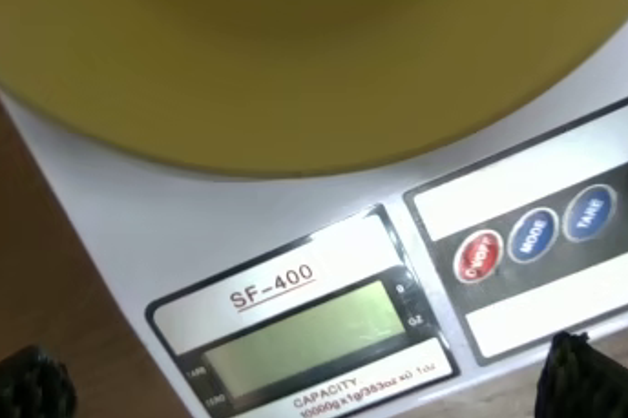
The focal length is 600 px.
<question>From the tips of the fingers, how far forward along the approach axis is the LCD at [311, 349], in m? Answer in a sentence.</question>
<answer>Moving straight along its axis, the tool tip reaches the level of the LCD at [311, 349] after 0.050 m.</answer>
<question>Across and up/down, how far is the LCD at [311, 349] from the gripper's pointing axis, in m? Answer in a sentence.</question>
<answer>The alignment correction needed for the LCD at [311, 349] in the gripper's own frame is 0.002 m right and 0.040 m down.</answer>
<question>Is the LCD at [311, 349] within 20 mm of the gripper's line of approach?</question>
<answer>no</answer>
